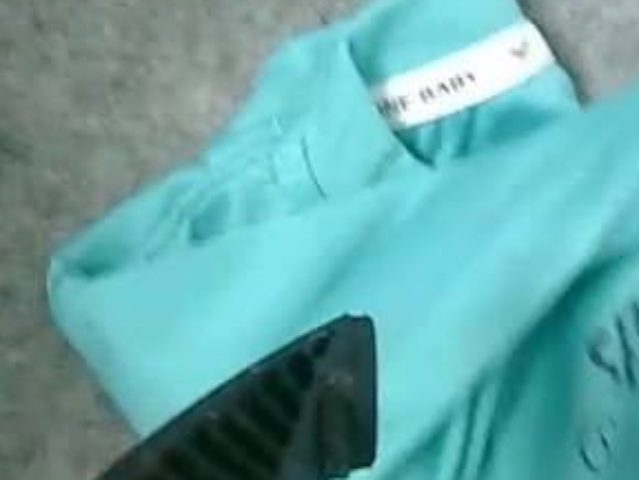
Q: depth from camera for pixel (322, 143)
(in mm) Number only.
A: 205
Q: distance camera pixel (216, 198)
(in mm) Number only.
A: 210
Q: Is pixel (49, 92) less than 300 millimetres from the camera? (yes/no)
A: yes
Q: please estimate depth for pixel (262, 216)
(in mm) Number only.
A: 207
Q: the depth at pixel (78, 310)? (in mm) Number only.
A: 209
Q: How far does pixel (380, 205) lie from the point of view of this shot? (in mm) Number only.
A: 201
